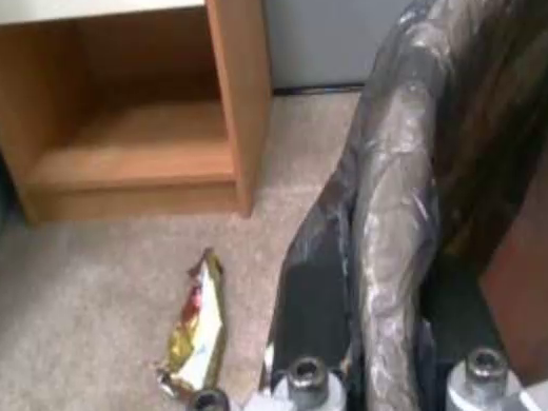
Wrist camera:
Tell me the distance between the camera and the spot at (288, 94). Measure in inches. Number only.
45.7
Tell me the distance between the camera and the spot at (110, 81). Measure in inches. Number only.
45.2
Tell me the distance between the camera and the spot at (258, 111). Measure in inches. Number only.
38.8
Tell me the distance between the camera and the spot at (394, 128). Measure in inches. Number only.
5.1
Tell me the distance between the camera and the spot at (328, 94). Measure in inches. Number only.
45.1
